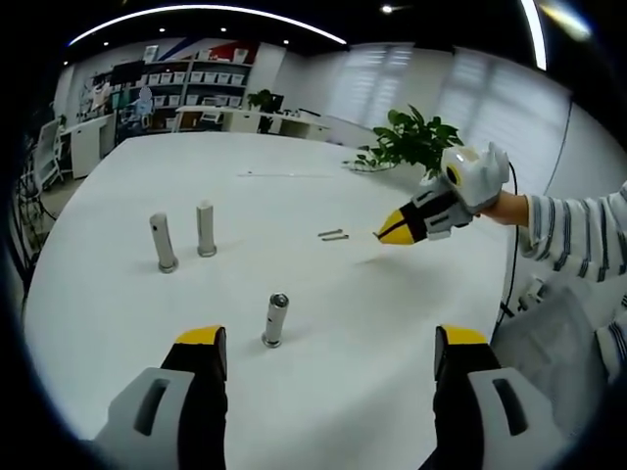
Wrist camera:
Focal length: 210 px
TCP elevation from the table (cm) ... 7.2
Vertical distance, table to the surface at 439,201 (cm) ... 12.9
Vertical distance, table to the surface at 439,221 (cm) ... 11.0
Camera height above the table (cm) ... 17.9
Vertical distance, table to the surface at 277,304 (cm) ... 6.4
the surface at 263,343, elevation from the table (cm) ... 0.0
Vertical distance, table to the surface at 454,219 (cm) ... 12.4
